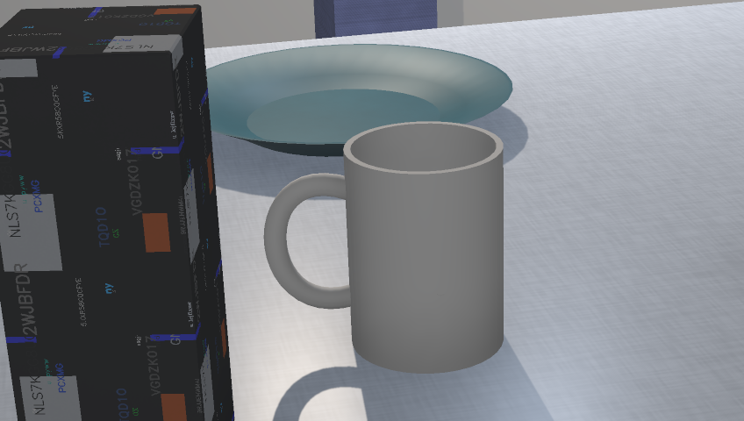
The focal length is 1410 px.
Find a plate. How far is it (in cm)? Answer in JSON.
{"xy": [346, 93], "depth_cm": 98.4}
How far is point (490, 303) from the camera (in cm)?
61.1
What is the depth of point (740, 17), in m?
1.16
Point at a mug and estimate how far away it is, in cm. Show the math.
Location: (411, 245)
Opposite edges: (383, 125), (383, 367)
Apparent size = 367 - 125 = 242 px
True size ≈ 10.8 cm
Depth = focal length * true size / apparent size = 1410 * 10.8 / 242 = 62.9 cm
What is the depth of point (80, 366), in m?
0.49
